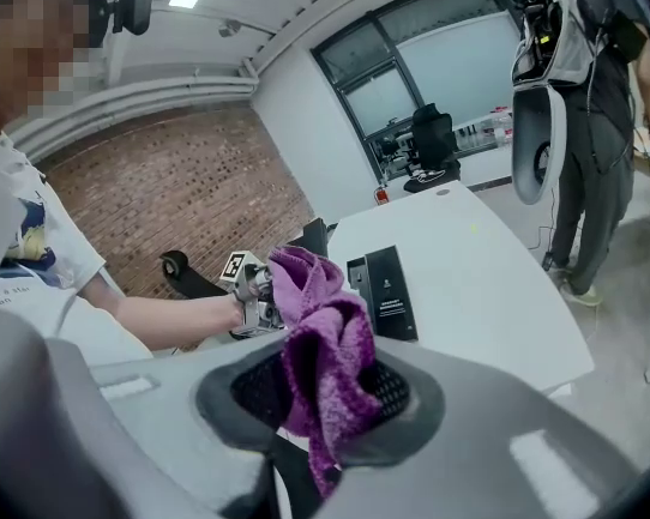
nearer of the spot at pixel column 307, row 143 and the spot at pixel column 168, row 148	The spot at pixel column 168, row 148.
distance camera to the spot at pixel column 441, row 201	0.56 m.
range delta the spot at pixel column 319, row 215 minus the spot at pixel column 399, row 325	2.55 m.
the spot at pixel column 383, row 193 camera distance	2.07 m.
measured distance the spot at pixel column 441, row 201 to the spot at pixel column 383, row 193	1.65 m.
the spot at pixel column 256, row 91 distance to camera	1.88 m.
